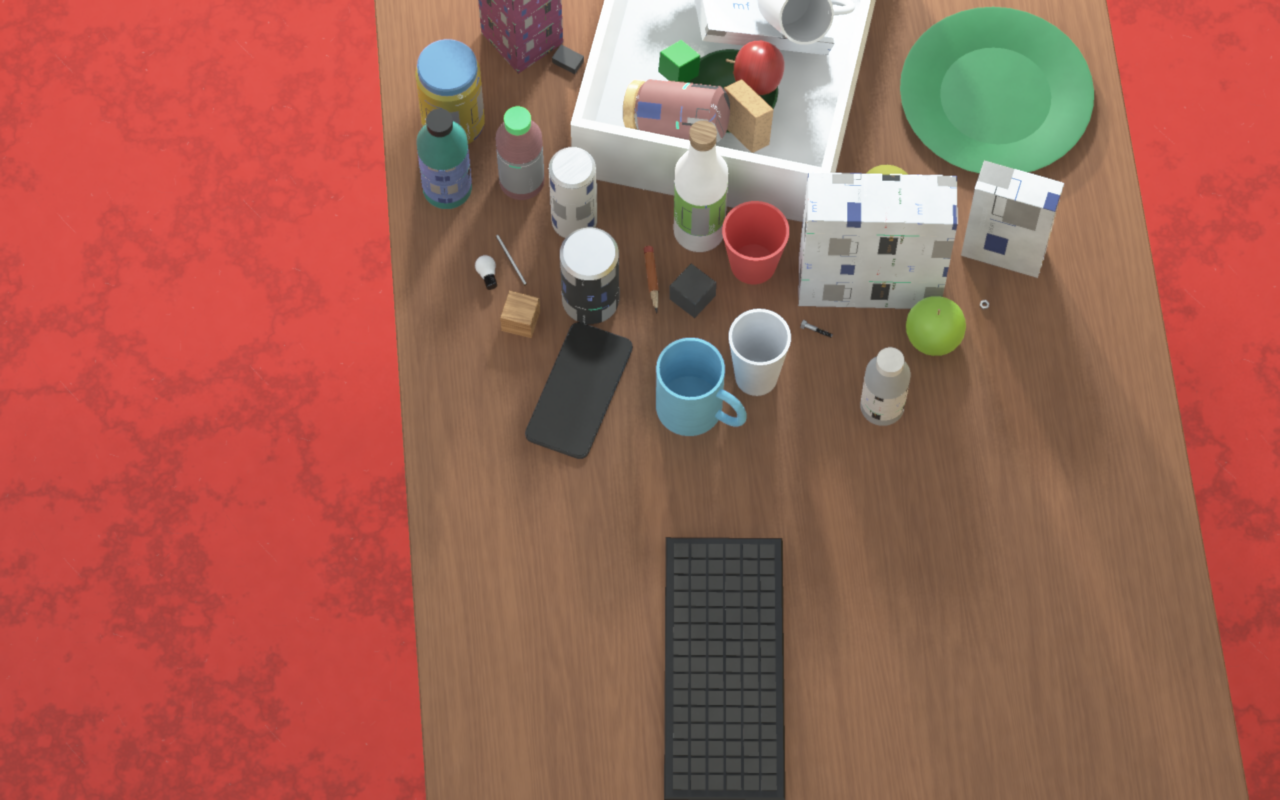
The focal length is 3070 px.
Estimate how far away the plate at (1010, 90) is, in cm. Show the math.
Physical size ≈ 22.9 cm
Edges: (900, 90), (1093, 90)
Apparent size = 1093 − 900 = 193 px
Depth = focal length × physical size ÷ apparent size = 3070 × 22.9 ÷ 193 = 364.3 cm
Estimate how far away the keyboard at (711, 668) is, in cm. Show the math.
Physical size ≈ 12.8 cm
Edges: (665, 668), (783, 668)
Apparent size = 783 − 665 = 118 px
Depth = focal length × physical size ÷ apparent size = 3070 × 12.8 ÷ 118 = 333.0 cm
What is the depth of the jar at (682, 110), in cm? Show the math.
Physical size ≈ 12.2 cm
Edges: (623, 104), (729, 116)
Apparent size = √((729 − 623)² + (116 − 104)²) = 107 px
Depth = focal length × physical size ÷ apparent size = 3070 × 12.2 ÷ 107 = 350.0 cm
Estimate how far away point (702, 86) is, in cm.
353.0
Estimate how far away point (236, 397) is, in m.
4.491
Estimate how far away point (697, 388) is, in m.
3.492
